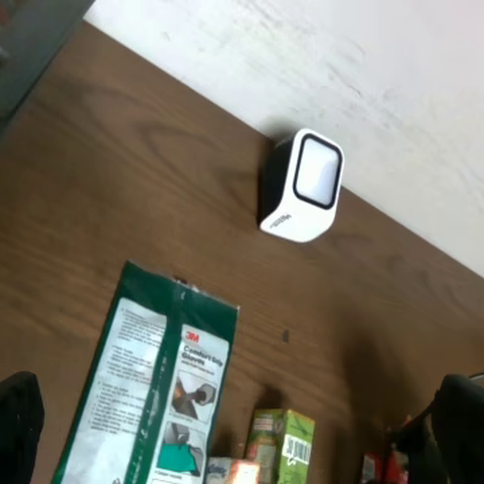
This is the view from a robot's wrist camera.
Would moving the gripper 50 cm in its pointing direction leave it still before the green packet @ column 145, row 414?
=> no
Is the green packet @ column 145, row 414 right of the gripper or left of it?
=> left
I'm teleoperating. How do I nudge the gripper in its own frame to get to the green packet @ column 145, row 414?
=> left by 7.9 cm, down by 23.7 cm, forward by 21.1 cm
